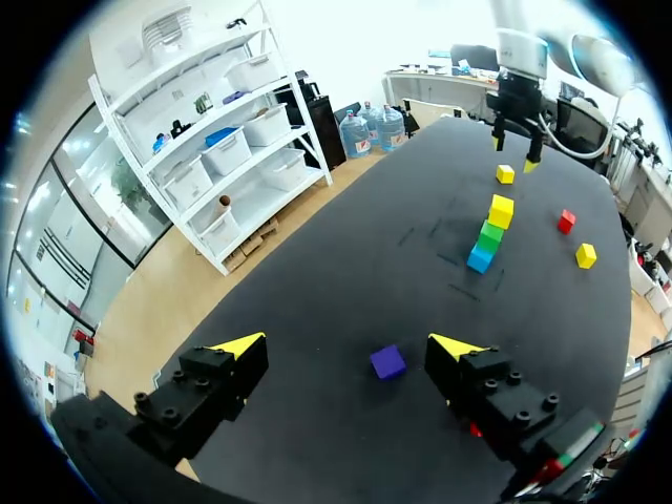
(1) If I'm looking through this camera, how far away is the purple cube near (386, 360)?
Solution: 21.2 cm.
(2) What's the 3D distance point (299, 172) to the purple cube near (386, 360)?
Solution: 163.1 cm.
(3) Assess if point (457, 208) is at a larger distance from the camera than point (445, 79).
Solution: No.
